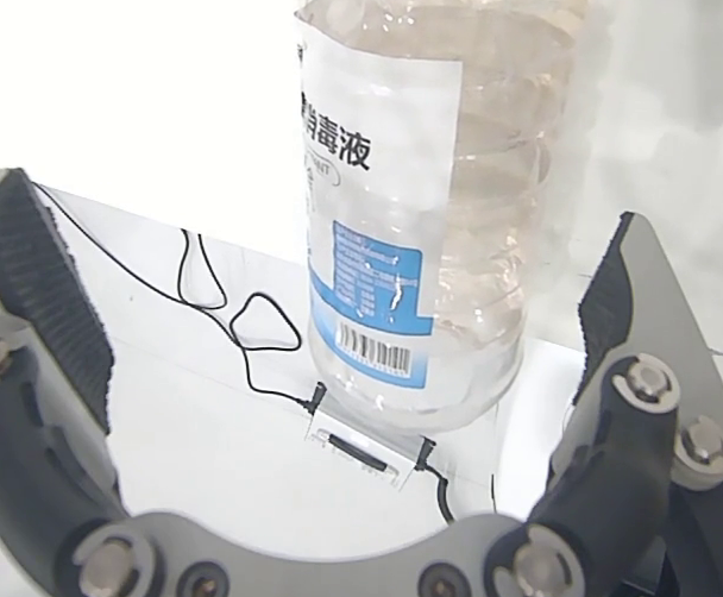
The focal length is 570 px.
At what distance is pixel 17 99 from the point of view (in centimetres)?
24.2

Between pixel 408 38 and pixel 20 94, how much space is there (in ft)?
0.736

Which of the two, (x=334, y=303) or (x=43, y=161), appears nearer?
(x=334, y=303)

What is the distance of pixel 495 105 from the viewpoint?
0.105 metres

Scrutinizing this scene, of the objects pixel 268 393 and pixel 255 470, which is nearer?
pixel 268 393

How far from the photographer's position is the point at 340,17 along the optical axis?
98 millimetres

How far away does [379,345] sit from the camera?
14.2 cm

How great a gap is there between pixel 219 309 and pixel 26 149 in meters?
1.039

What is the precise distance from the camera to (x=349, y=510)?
1.597 m

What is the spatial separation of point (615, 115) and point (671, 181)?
2.5 cm

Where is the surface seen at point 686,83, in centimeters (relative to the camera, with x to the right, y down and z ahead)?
(8.5, -5.5, 14.2)

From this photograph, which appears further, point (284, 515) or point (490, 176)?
point (284, 515)

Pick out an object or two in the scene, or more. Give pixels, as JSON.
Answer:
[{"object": "clear plastic bottle", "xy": [440, 93]}]

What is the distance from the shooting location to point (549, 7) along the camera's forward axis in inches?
3.89

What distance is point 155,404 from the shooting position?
1.650 meters

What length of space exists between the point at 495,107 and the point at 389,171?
0.024 meters

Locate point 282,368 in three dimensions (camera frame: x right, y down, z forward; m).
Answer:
(-0.179, 0.155, 1.330)

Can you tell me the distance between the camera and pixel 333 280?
0.452 feet
